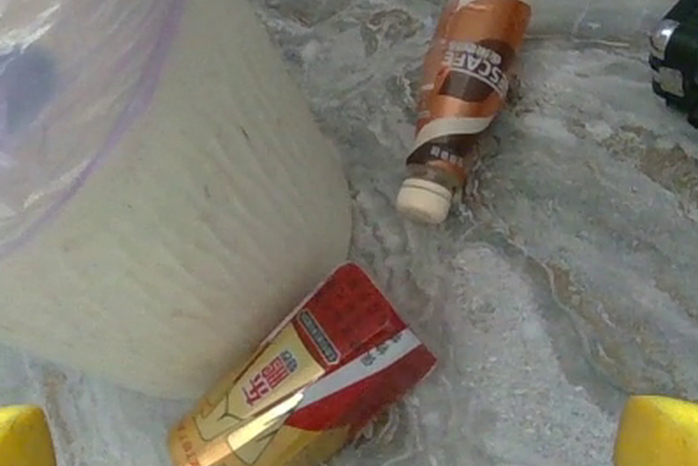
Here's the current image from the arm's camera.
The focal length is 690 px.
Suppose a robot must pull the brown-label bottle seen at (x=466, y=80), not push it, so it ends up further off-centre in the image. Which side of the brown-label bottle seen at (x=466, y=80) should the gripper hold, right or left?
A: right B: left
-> A
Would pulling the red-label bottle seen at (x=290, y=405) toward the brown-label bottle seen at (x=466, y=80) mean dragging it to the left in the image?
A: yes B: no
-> B
